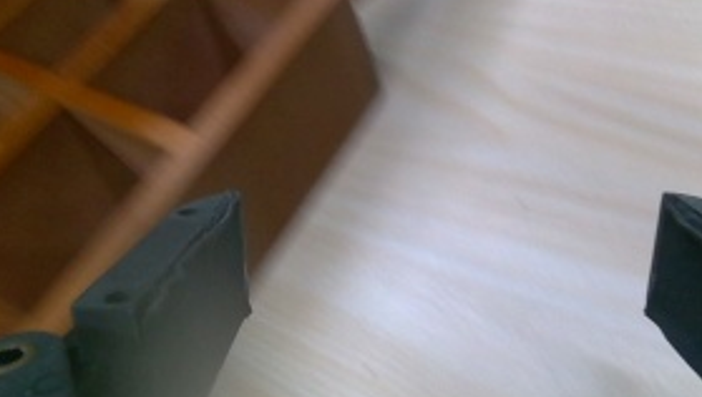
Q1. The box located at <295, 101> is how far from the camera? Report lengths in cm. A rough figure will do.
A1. around 17 cm

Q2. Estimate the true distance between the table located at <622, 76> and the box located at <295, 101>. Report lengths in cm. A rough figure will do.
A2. around 11 cm

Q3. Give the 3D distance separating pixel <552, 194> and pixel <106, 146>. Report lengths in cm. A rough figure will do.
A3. around 14 cm

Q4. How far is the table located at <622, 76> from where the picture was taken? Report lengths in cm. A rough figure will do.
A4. around 18 cm

